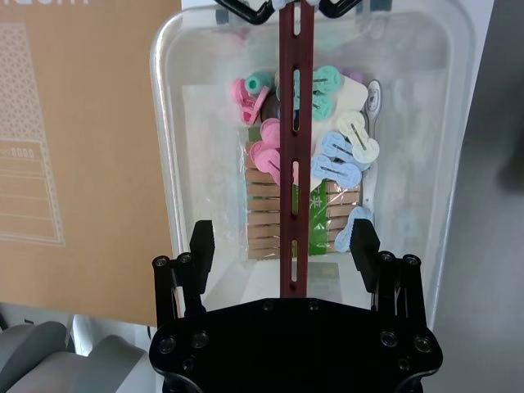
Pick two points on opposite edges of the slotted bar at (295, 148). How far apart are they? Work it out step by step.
Real size ≈ 1.7 cm
Endpoints: (281, 148), (311, 149)
Size in the image = √((311 - 281)² + (149 - 148)²) = 30 px
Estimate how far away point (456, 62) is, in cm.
17.3
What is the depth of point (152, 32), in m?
0.385
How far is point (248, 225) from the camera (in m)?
0.342
